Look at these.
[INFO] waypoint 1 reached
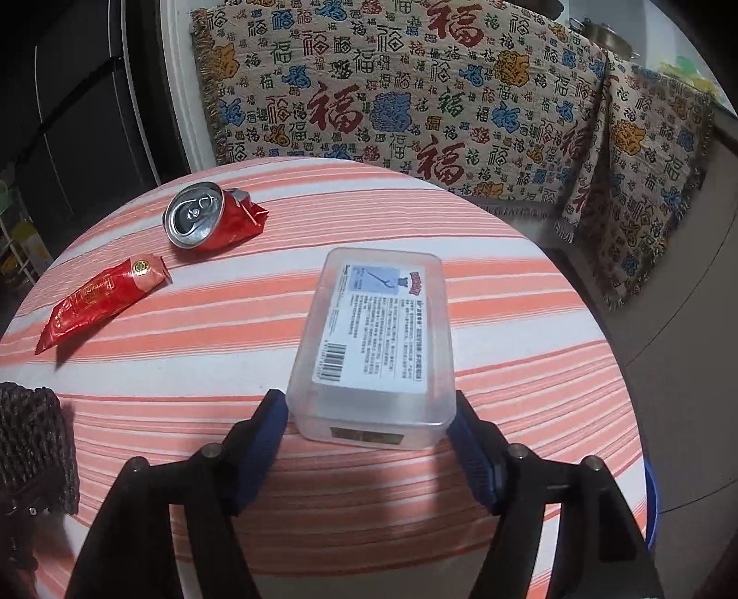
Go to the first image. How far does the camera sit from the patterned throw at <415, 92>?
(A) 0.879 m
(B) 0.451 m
(B)

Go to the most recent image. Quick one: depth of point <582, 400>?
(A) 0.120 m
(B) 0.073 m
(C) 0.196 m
(A)

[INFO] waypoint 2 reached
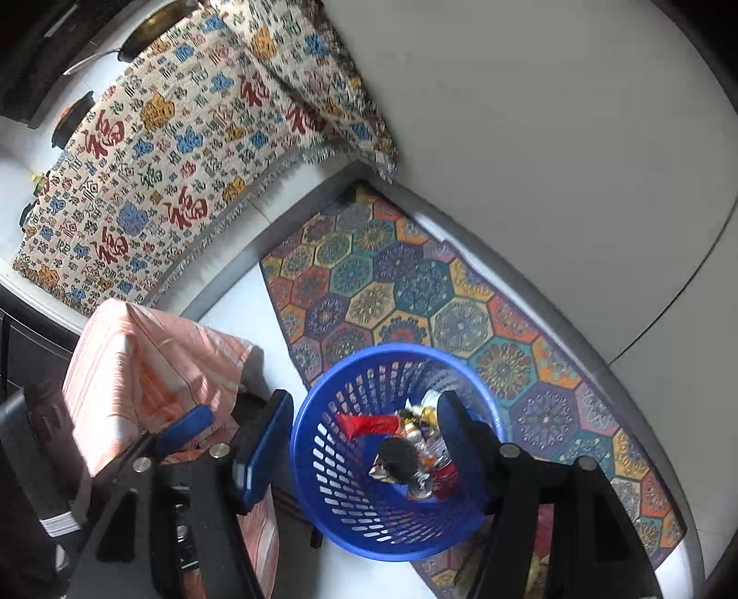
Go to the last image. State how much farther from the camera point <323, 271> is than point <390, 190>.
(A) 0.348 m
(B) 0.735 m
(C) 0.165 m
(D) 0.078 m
(C)

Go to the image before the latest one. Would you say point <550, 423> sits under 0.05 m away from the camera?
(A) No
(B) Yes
(A)

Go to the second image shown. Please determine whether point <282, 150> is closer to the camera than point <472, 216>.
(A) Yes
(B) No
(B)

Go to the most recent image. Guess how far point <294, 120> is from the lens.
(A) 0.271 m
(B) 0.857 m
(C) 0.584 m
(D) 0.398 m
(C)

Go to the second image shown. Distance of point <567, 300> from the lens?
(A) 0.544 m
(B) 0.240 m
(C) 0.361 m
(C)

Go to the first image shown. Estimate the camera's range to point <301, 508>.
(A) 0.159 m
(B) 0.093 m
(B)

